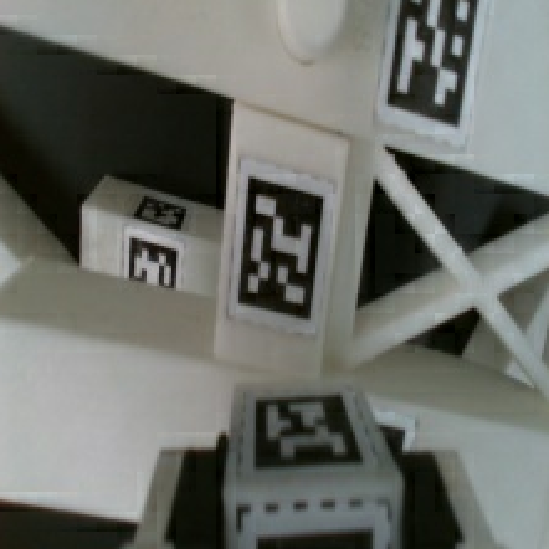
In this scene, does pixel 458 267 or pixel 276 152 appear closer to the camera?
pixel 276 152

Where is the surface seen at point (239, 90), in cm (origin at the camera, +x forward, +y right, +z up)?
(10.5, -0.9, 2.8)

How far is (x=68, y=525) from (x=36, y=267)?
0.146m

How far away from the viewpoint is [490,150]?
0.373 feet

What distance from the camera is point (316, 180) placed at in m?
0.112

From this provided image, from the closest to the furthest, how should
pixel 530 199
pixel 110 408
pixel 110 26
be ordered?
pixel 110 26
pixel 110 408
pixel 530 199

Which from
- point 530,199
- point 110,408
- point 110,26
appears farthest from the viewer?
point 530,199

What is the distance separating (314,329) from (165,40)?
0.204ft

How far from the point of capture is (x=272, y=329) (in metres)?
0.120

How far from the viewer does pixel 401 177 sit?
0.124 metres

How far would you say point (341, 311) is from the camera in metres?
0.129

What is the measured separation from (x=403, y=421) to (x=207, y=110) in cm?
13.7

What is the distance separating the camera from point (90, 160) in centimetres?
21.2

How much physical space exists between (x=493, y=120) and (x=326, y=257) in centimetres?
5.2

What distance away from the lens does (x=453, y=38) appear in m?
0.107

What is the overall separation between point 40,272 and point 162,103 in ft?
0.300

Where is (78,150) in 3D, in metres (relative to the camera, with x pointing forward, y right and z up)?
(0.211, -0.104, 0.037)

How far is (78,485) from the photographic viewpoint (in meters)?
0.124

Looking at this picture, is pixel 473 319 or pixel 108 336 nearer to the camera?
pixel 108 336

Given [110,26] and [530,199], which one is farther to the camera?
[530,199]

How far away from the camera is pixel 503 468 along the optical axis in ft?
0.446

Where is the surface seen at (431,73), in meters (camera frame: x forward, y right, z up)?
(0.108, 0.043, 0.031)
